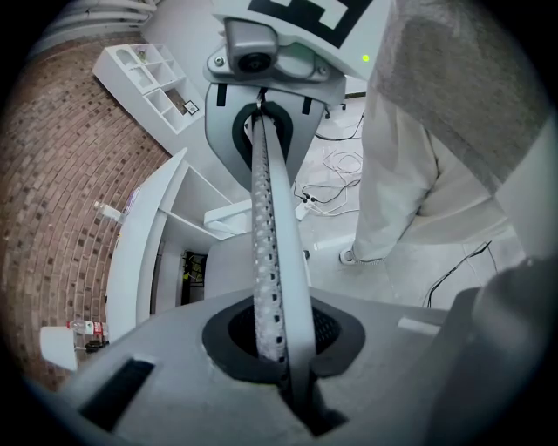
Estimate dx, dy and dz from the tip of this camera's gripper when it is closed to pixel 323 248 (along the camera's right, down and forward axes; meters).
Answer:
(0.284, 0.137, 0.729)

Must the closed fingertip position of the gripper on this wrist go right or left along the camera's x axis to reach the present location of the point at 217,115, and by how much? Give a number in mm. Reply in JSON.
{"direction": "left", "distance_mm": 53}

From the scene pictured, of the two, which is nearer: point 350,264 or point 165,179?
point 165,179

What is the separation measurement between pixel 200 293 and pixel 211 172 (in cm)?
130.1

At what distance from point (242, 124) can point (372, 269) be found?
0.925 m

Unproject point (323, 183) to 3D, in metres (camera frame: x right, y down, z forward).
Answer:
(0.377, -0.310, 1.052)

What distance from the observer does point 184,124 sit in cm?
105.6

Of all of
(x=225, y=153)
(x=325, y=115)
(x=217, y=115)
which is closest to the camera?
(x=217, y=115)

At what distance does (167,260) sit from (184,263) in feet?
1.301

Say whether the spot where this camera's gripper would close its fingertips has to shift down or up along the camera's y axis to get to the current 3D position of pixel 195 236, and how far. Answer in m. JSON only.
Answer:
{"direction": "down", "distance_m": 0.046}

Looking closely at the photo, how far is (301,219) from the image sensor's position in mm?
963

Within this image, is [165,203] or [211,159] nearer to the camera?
[165,203]

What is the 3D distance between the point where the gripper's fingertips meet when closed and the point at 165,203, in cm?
62.6

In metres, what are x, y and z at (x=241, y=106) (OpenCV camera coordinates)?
(-0.027, -0.082, 0.076)

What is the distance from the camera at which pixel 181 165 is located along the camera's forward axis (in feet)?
1.870

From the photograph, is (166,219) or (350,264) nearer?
(166,219)

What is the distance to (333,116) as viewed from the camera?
1452mm

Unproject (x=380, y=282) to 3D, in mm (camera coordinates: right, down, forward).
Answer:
(608, 376, 629)

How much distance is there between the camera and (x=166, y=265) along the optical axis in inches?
28.31

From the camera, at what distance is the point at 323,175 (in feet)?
3.573

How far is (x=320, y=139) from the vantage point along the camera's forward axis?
4.314 feet

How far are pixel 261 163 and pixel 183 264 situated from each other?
141.2 cm

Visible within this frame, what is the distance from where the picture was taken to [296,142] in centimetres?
10.2

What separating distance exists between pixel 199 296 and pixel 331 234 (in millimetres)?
1227

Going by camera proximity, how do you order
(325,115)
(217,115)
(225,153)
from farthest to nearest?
(325,115) → (225,153) → (217,115)

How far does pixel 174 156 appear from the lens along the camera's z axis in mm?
570

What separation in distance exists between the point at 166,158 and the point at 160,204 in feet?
3.737
